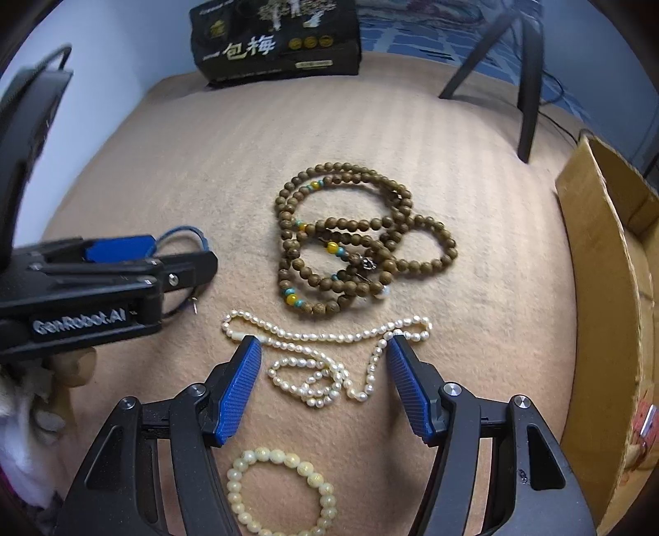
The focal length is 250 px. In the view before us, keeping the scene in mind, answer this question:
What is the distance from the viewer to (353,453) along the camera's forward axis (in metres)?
0.095

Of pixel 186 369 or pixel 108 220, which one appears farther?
pixel 108 220

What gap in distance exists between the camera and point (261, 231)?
6.02 inches

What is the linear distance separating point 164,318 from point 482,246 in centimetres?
20.1

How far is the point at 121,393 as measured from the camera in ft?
0.382

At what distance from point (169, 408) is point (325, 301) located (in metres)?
0.089

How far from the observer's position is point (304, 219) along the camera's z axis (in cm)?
15.3

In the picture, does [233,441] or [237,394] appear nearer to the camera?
[237,394]

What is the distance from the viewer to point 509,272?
12.1 centimetres

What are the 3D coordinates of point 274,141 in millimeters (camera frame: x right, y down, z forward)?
(-43, -114, 194)

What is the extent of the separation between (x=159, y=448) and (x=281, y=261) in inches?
5.49

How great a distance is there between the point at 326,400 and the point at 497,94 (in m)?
0.400

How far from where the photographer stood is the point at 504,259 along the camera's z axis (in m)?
0.125

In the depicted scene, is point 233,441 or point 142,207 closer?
point 233,441

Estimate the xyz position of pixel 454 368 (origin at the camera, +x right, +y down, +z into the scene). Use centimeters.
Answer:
(6.3, 4.6, 10.5)

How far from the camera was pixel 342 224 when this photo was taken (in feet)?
0.439

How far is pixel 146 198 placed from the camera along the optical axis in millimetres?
191
